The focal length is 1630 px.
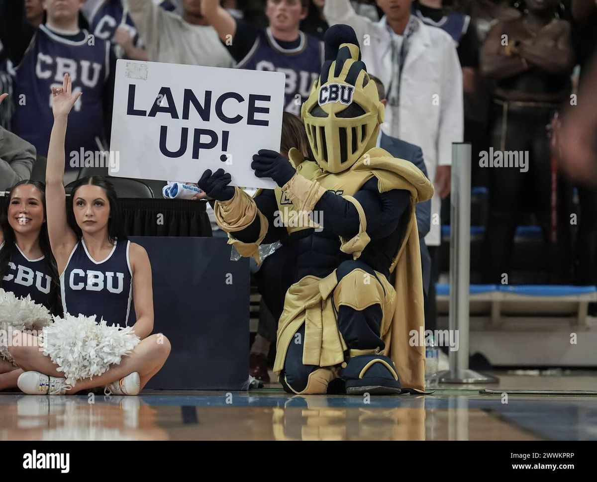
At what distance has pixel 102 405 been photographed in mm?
4691

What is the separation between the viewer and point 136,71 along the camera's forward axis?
559cm

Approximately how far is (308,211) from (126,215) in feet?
3.63

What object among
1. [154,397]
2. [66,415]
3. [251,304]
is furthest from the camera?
[251,304]

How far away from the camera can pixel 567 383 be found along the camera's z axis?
8062 millimetres

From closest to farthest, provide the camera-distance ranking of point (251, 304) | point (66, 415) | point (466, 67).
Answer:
point (66, 415) → point (251, 304) → point (466, 67)

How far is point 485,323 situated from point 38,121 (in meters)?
2.98

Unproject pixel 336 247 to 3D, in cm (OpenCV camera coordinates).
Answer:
(13, 2, 567)

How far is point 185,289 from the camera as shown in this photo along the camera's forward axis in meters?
6.01

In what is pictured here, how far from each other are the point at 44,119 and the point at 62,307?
3465 millimetres

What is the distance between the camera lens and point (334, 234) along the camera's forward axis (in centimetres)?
567

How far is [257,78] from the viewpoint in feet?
18.7

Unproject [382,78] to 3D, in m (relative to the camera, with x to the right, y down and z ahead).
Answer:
(0.49, -0.94, 9.42)

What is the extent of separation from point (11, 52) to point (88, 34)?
48 centimetres

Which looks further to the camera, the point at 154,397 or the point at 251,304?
the point at 251,304

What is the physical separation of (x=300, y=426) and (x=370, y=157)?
1.78 m

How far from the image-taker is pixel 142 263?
18.5ft

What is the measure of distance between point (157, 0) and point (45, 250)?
4.15 meters

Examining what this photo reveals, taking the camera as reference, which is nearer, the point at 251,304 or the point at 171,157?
the point at 171,157

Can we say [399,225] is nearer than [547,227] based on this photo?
Yes

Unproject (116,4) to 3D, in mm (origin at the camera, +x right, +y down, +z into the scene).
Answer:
(-1067, -1383, 9523)

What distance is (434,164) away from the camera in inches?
368

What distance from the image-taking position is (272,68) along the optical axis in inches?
377
